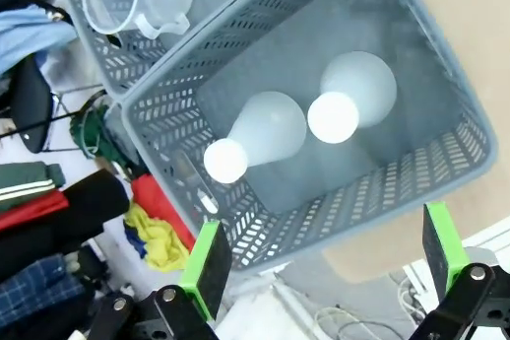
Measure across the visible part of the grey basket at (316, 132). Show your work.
Physical span ~ 22.2 cm
Edges: (233, 5), (376, 223)
Span in pixels = sqrt((376 - 233)**2 + (223 - 5)**2) = 261 px
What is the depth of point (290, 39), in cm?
40.7
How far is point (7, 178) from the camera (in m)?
0.859
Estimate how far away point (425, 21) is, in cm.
25.1
